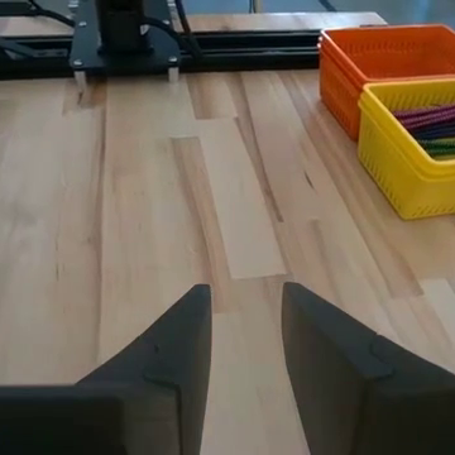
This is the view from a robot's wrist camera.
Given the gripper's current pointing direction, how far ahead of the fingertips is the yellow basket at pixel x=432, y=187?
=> 8 in
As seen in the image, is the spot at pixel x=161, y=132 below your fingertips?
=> Nope
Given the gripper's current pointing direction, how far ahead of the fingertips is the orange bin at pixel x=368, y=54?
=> 16 in
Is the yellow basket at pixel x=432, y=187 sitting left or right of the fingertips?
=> Right
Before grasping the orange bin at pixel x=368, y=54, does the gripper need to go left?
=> Nope
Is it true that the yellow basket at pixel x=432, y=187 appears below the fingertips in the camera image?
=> Nope
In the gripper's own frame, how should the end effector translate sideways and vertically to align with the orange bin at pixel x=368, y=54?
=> Right: 6 in / up: 3 in
